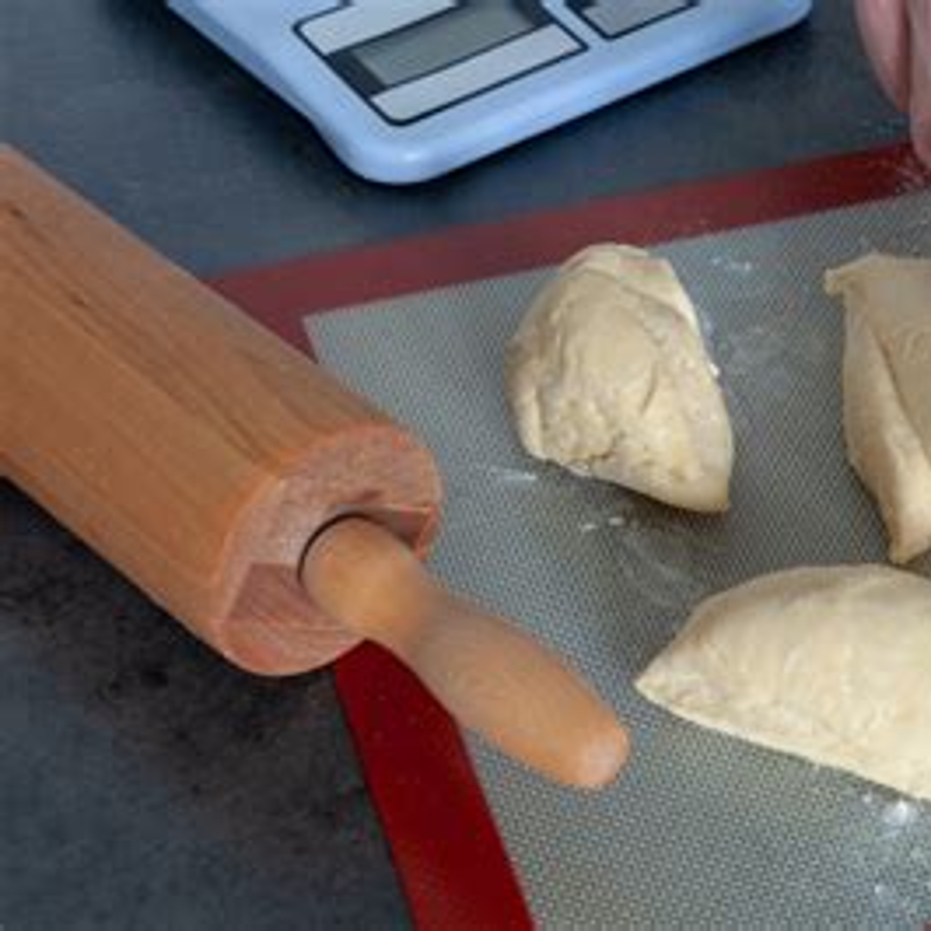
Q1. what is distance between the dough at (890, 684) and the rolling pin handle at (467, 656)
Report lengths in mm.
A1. 128 millimeters

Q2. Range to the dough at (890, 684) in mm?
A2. 831 millimeters

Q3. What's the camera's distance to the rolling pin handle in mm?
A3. 766 millimeters

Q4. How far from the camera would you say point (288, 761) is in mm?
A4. 841 millimeters

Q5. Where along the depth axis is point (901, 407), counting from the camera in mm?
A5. 915 millimeters

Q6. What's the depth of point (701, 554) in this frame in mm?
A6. 906 millimeters

